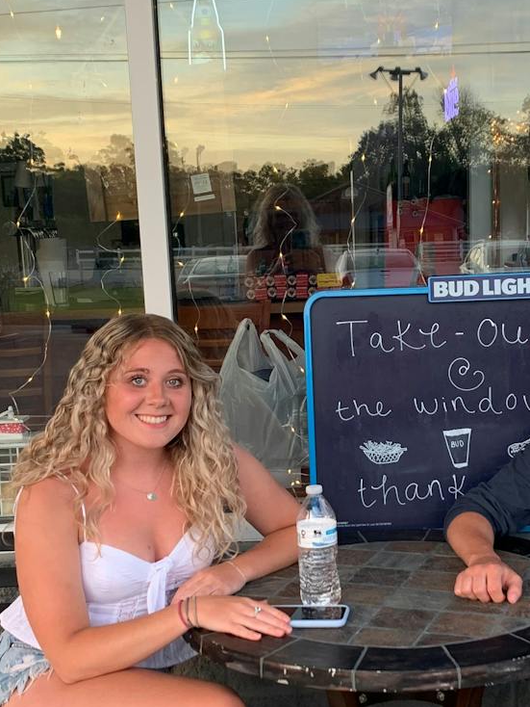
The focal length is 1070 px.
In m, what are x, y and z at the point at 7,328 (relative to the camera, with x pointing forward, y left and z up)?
(3.98, 0.92, 0.08)

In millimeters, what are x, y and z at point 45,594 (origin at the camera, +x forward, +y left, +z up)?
(1865, 377, -417)

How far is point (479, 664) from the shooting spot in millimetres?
1535

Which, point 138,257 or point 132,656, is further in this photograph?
point 138,257

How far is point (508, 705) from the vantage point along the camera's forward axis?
243 centimetres

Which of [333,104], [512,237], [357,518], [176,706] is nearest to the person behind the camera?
[176,706]

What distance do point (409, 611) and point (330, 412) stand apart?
741 millimetres

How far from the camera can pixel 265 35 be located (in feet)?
13.5

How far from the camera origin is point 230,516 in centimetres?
210

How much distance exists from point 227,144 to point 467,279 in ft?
5.55

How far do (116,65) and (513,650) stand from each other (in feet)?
7.70

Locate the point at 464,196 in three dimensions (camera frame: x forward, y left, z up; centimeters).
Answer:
(358, -66, 52)

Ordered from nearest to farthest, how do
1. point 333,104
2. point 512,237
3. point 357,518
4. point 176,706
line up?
point 176,706, point 357,518, point 512,237, point 333,104

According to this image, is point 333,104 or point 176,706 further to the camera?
point 333,104

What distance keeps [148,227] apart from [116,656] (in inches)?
45.1

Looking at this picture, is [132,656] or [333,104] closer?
[132,656]

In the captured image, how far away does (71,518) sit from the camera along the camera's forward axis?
1.92 metres

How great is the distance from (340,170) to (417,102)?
0.39 m

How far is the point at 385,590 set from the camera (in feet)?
6.31

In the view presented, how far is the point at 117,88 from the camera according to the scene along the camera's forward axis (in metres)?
3.31

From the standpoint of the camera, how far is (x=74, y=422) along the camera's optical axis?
6.59ft

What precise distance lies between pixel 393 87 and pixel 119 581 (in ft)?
8.51

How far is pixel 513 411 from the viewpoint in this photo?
2.45 metres
